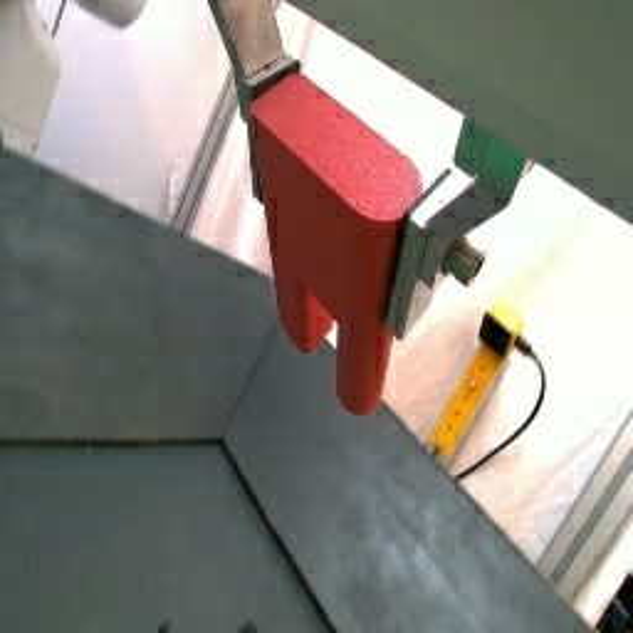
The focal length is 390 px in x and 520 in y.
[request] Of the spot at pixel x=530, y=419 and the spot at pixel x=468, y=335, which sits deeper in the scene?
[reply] The spot at pixel x=468, y=335 is the more distant one.
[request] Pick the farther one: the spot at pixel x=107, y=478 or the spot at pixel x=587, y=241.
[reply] The spot at pixel x=587, y=241.
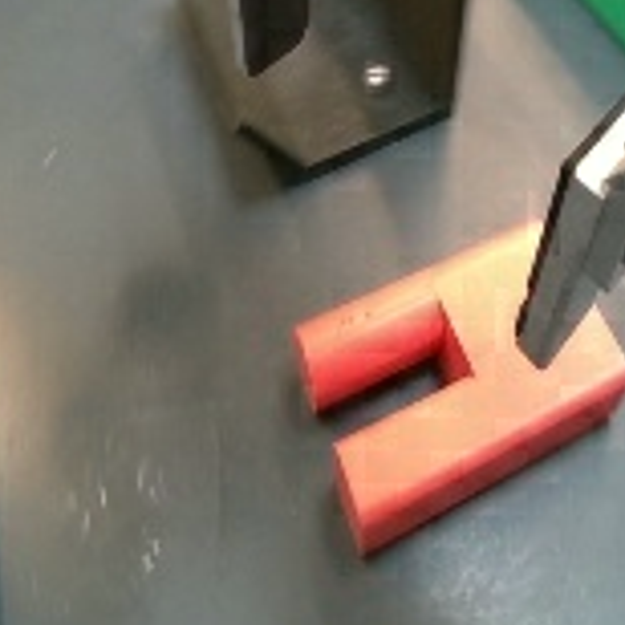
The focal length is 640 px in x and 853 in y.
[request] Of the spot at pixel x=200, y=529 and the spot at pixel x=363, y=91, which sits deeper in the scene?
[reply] The spot at pixel x=363, y=91 is the more distant one.
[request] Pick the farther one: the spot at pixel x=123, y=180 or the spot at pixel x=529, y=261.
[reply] The spot at pixel x=123, y=180.
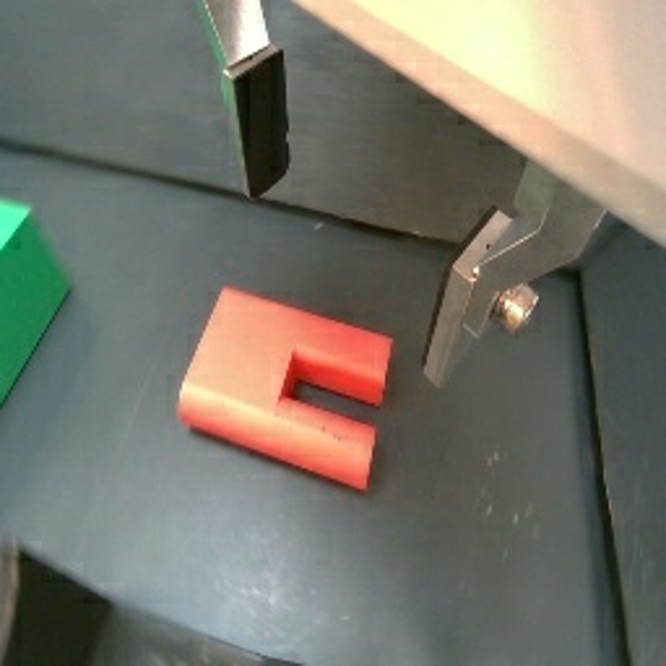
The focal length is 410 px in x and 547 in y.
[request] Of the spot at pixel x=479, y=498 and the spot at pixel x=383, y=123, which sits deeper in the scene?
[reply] The spot at pixel x=383, y=123 is the more distant one.
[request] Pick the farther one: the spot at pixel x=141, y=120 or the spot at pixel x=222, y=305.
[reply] The spot at pixel x=141, y=120.
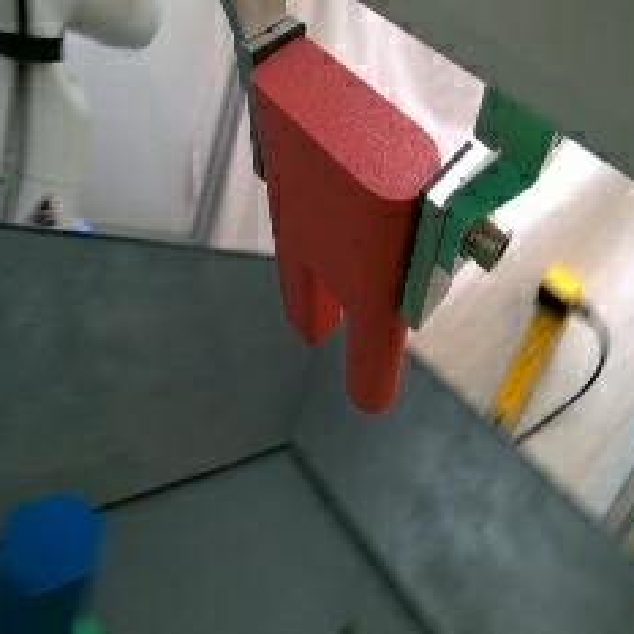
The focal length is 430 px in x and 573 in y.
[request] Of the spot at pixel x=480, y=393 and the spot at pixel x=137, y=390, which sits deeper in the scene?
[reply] The spot at pixel x=480, y=393 is the more distant one.
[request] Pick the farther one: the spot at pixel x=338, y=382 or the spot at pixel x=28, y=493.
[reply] The spot at pixel x=338, y=382.
